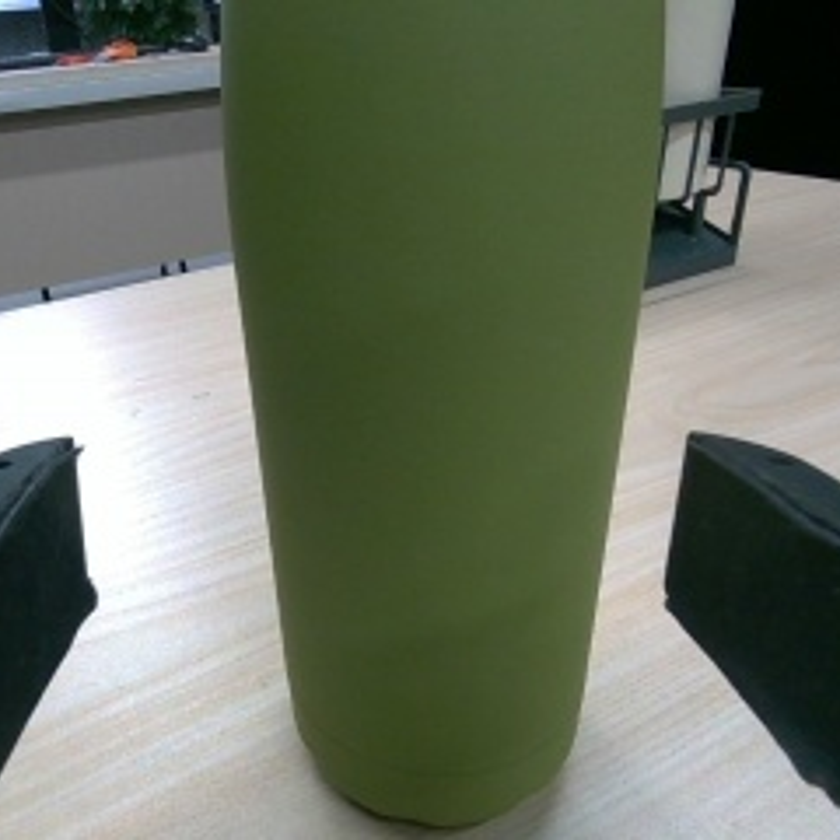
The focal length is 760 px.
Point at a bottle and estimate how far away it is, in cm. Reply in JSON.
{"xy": [442, 404], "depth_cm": 11.9}
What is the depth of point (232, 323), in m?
0.475
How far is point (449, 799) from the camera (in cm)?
16.4
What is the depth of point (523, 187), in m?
0.103
